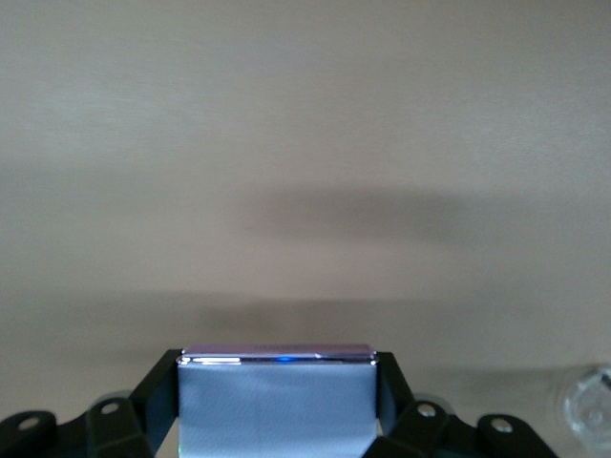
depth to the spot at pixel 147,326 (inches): 9
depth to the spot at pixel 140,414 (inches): 5
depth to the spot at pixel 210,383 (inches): 5
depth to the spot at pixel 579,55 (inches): 8
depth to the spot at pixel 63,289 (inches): 9
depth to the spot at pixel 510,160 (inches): 9
